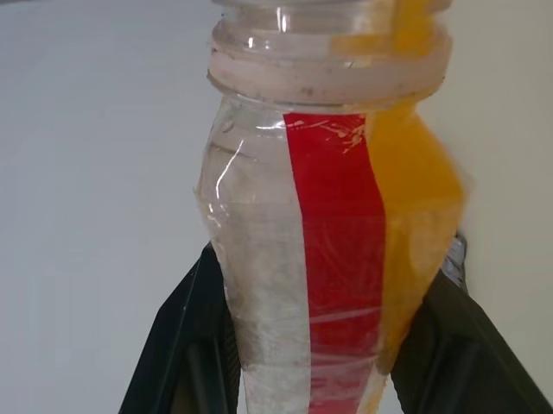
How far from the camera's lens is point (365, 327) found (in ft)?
0.220

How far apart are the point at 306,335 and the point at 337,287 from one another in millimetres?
12

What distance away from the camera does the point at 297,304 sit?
0.218ft

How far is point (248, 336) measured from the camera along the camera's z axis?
0.070 meters

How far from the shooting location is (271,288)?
0.217 ft

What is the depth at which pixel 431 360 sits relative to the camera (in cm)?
6.4

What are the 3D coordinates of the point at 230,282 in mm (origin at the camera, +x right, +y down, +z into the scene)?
(-9, 14, 68)

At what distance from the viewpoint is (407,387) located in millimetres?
71

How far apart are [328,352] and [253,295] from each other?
2.0cm

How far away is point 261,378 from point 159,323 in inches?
1.08

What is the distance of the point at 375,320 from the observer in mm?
67

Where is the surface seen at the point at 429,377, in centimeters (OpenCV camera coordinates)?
(2.9, 3.2, 6.5)

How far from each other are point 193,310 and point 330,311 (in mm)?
26

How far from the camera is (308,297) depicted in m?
0.066

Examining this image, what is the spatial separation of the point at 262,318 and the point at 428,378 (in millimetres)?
34

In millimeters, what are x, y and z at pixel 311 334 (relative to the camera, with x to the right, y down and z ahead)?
(7, 25, 68)

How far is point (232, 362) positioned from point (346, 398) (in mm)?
29

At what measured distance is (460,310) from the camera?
0.065 meters
